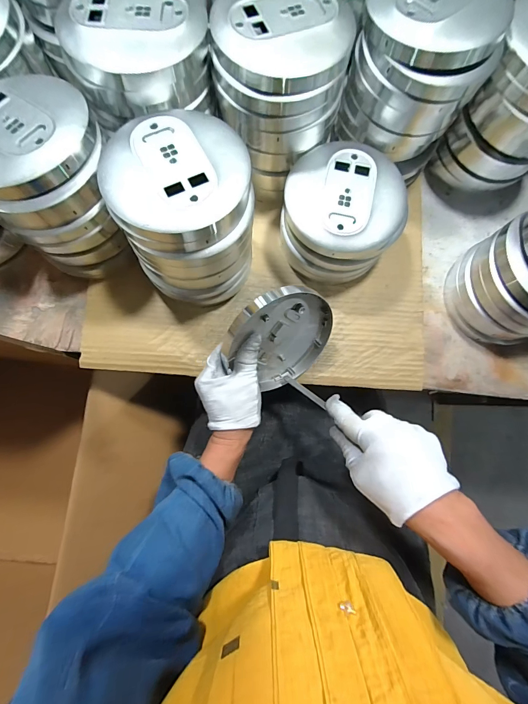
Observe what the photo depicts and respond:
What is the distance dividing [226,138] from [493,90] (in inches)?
12.13

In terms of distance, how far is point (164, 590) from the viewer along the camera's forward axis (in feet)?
0.919

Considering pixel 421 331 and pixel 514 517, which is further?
pixel 514 517

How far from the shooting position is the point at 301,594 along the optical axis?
25.3 cm

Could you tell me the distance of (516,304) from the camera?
0.359m

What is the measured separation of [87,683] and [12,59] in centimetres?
56.0

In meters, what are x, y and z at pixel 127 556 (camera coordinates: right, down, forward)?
(-0.131, 0.196, 0.307)

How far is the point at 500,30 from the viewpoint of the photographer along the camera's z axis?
296 mm

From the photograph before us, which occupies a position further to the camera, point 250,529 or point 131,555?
point 250,529

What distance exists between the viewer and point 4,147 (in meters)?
0.274

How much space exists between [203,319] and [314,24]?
314 millimetres

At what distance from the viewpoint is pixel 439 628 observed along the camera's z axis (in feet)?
0.999

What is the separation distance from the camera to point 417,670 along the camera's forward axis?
0.191 metres

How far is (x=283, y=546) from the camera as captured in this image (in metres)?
0.309

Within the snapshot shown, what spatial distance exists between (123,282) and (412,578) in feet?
1.677

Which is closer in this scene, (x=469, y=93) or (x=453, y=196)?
(x=469, y=93)

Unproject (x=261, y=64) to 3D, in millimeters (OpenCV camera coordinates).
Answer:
(-2, -273, 303)

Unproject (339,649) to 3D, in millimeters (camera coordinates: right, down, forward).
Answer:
(49, 193, 207)

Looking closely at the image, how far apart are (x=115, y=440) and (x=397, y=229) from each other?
503mm

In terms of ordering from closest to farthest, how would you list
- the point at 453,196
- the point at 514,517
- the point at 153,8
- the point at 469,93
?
the point at 153,8
the point at 469,93
the point at 453,196
the point at 514,517

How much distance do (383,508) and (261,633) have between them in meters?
0.137

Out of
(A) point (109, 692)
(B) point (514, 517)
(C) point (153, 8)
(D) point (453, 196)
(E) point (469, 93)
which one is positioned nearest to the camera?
(A) point (109, 692)

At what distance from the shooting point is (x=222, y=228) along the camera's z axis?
318mm
